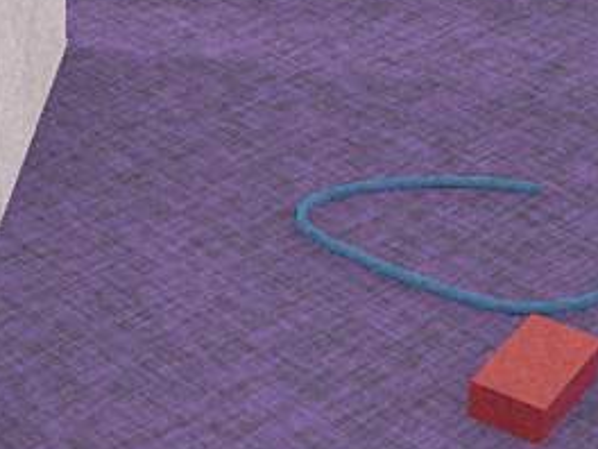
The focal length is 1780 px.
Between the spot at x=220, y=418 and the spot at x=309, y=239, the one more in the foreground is the spot at x=220, y=418.
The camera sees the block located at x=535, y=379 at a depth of 0.768m.
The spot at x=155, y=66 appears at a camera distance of 1.031m.
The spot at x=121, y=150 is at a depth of 0.949m.
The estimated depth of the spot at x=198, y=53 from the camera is 1.048m.
